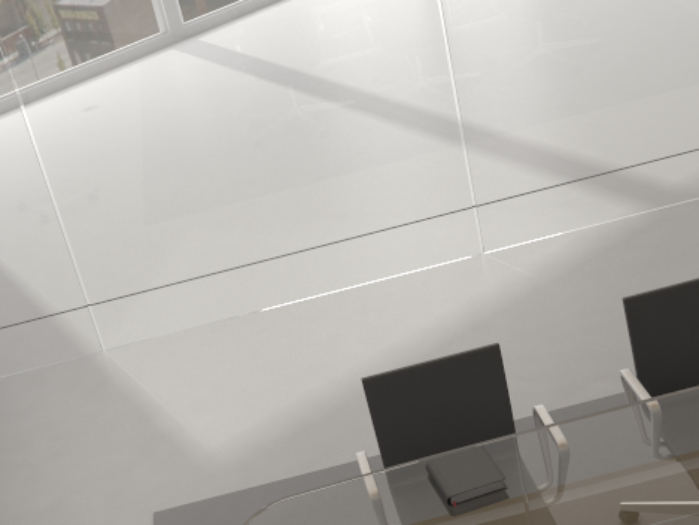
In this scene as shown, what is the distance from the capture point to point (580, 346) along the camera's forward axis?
5.41m

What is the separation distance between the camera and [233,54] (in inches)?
230

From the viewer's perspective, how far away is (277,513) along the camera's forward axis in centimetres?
348

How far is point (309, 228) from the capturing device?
6.21m

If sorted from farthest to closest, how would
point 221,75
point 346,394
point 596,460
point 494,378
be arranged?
point 221,75
point 346,394
point 494,378
point 596,460

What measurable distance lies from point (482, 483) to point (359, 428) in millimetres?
1844

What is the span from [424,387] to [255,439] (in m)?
1.52

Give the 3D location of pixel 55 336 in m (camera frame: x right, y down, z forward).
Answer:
(-1.40, 0.35, 6.23)

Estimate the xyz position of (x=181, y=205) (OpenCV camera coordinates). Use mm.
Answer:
(-772, -261, 6075)

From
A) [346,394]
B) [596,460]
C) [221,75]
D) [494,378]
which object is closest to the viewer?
[596,460]

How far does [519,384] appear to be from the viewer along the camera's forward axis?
5.24 metres

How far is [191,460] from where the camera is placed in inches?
206

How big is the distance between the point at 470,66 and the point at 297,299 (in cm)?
135

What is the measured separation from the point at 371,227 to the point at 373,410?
7.97ft

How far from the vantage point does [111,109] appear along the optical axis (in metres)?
5.86

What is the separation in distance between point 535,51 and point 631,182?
32.3 inches

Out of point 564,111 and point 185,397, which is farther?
point 564,111

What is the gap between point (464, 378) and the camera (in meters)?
3.92

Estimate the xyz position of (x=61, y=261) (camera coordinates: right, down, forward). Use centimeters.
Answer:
(-133, 0, 609)

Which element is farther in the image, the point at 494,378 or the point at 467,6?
the point at 467,6

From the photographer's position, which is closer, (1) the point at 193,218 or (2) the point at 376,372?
(2) the point at 376,372

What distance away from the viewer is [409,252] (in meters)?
6.34

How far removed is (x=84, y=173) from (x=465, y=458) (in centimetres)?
303
